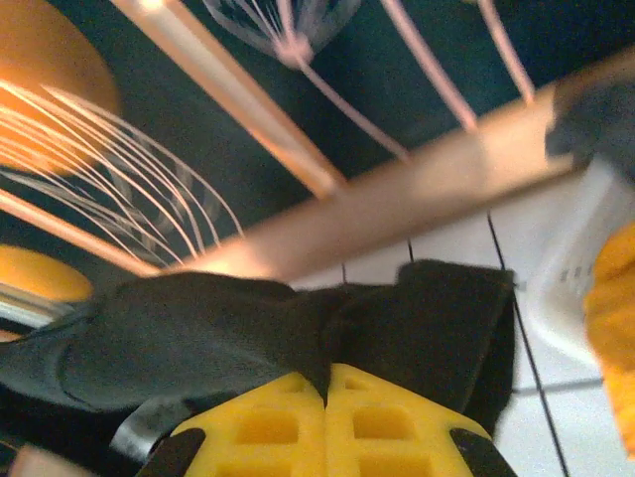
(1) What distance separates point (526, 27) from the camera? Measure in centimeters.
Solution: 30.9
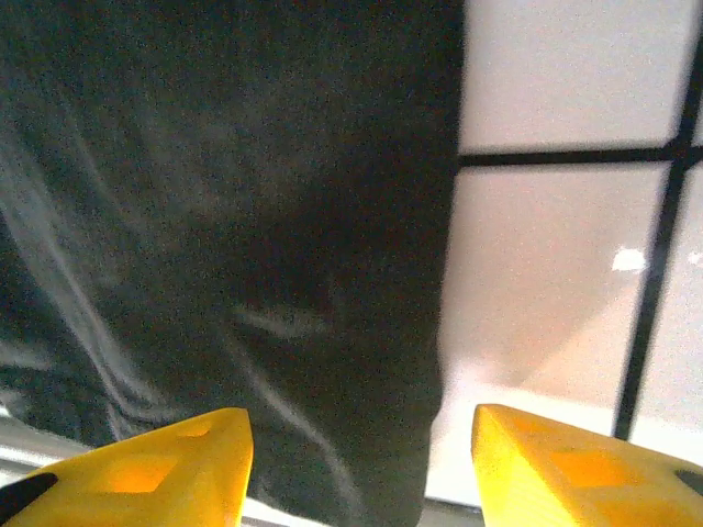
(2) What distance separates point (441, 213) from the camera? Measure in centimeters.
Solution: 9.0
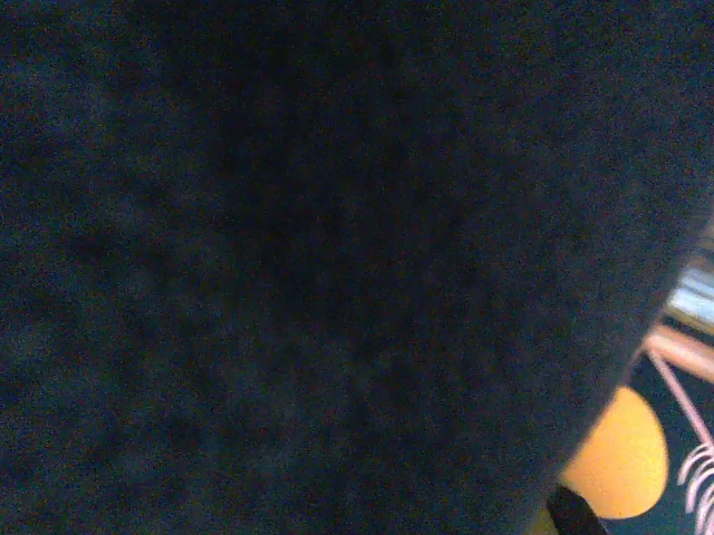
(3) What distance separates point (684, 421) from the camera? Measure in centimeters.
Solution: 58.0
